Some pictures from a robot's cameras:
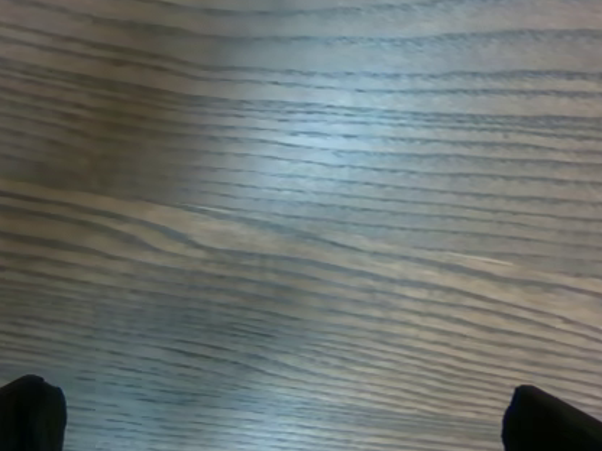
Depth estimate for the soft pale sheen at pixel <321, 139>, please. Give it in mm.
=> 178 mm
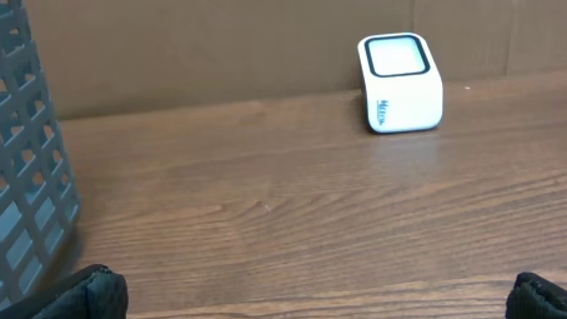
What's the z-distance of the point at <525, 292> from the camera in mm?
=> 86 mm
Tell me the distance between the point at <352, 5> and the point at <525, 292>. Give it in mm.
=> 538 mm
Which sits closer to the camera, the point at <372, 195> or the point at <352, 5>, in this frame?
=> the point at <372, 195>
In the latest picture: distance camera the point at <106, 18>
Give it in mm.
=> 602 mm
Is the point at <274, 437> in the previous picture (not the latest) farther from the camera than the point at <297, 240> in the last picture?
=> no
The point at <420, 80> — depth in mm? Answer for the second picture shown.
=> 465 mm
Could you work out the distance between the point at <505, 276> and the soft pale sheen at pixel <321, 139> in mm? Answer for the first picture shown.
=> 98 mm
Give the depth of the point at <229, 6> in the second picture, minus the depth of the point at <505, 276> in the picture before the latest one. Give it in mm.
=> 376 mm
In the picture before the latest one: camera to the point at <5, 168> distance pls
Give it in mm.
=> 161 mm
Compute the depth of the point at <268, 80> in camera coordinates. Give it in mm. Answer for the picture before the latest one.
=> 171 mm
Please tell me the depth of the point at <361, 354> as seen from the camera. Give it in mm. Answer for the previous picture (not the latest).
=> 197 mm
